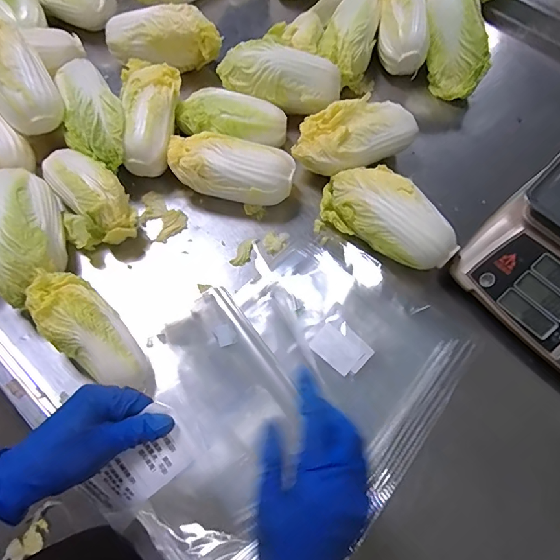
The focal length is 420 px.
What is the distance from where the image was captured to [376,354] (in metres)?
0.540

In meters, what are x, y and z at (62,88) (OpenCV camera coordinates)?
(-0.328, -0.289, 0.640)

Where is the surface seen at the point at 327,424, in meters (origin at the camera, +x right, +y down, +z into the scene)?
(0.037, 0.111, 0.325)

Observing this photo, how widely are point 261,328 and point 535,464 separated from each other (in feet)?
1.237

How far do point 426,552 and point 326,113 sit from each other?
1.897ft

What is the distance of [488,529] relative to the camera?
0.475 meters

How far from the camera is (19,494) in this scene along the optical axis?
0.305 m

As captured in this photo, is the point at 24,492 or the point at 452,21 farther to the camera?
the point at 452,21

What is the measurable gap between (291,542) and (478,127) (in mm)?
734

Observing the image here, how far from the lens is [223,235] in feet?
2.058

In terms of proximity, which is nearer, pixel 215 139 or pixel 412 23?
pixel 215 139

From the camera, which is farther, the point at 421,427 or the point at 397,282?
the point at 397,282

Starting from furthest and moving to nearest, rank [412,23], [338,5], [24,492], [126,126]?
[338,5]
[412,23]
[126,126]
[24,492]

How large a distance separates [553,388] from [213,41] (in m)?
0.732

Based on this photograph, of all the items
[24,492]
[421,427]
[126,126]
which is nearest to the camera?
[24,492]

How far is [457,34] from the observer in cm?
72.5

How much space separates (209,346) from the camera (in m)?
0.533

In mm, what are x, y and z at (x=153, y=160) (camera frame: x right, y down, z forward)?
(-181, -171, 608)

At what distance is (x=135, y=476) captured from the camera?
362mm

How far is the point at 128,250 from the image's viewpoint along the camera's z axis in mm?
616

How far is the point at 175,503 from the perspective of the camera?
20.20 inches

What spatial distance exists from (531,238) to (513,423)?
9.42 inches

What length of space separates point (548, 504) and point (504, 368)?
0.162 meters
